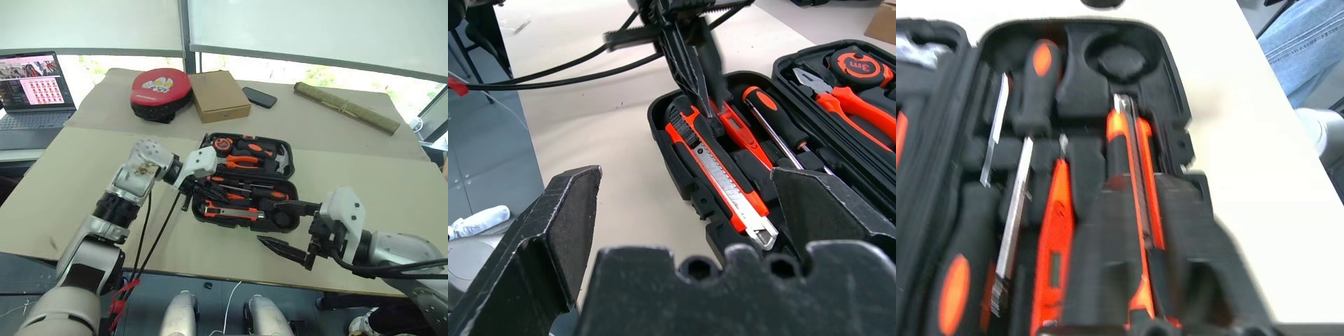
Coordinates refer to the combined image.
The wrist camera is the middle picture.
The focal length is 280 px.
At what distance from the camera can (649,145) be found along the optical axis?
0.279 meters

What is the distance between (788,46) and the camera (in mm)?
382

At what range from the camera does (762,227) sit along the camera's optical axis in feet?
0.658

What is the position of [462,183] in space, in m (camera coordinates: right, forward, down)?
(-0.881, 1.170, 0.071)

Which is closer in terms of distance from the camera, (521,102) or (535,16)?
(521,102)

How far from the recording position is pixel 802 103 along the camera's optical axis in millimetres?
269

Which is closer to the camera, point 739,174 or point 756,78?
point 739,174

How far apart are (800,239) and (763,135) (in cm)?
19.1

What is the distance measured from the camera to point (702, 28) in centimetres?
19.5

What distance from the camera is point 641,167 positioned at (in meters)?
0.263

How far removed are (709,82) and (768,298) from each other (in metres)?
0.178

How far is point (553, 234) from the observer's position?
6.0cm

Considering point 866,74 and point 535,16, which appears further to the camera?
point 535,16

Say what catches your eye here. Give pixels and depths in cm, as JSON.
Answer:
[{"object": "orange-and-black utility knife", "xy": [720, 168], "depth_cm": 22.9}]

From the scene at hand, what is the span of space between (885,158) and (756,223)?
127 mm

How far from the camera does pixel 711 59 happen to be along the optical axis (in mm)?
197

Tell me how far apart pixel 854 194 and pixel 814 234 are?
0.052ft

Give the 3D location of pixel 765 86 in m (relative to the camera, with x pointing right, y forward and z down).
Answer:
(0.100, 0.292, -0.084)
